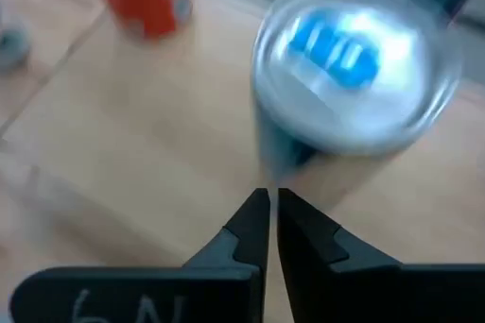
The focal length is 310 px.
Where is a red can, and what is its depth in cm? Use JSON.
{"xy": [149, 7], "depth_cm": 21.3}
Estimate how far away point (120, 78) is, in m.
0.24
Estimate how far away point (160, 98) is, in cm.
23.6
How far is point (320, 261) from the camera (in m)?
0.06
